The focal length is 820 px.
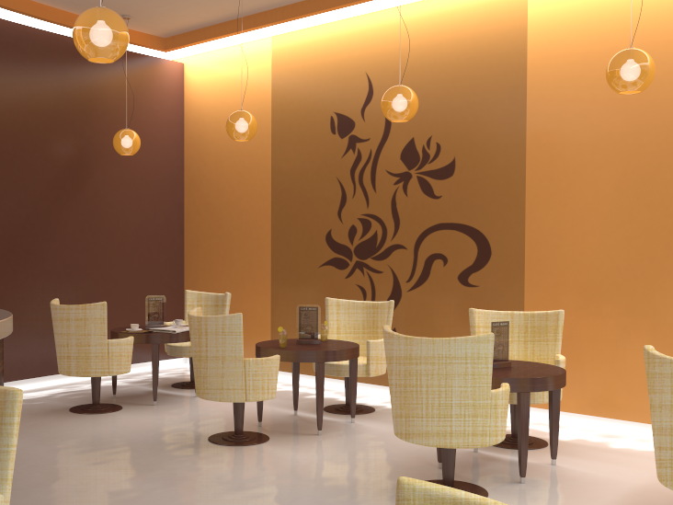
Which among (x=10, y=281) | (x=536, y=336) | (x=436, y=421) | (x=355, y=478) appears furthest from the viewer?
(x=10, y=281)

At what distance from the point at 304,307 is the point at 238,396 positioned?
1.19 meters

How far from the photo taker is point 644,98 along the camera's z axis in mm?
6640

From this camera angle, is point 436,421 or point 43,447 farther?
point 43,447

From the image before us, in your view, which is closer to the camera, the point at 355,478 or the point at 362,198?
the point at 355,478

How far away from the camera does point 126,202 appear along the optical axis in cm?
949

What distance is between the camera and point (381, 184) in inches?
325

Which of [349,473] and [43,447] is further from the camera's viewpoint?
[43,447]

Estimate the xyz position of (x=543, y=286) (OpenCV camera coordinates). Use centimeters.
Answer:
(179, 30, 717)

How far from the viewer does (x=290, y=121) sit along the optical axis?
904 cm

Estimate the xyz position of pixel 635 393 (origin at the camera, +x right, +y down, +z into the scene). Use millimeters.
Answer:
(2401, 1133, 6671)

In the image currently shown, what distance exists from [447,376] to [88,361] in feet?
12.1

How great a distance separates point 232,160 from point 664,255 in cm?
503

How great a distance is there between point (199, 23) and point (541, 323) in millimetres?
5129

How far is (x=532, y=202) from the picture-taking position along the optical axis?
723 centimetres

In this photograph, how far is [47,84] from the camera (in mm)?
8614

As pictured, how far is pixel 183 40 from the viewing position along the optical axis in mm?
9527

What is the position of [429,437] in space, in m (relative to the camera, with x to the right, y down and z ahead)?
(0.54, 1.06, 4.70)

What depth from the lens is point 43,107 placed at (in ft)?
28.1

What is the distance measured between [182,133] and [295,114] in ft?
6.19

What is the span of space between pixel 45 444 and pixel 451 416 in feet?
10.5

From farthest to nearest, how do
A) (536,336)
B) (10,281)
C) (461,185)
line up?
1. (10,281)
2. (461,185)
3. (536,336)

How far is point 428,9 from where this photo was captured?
7.91 m
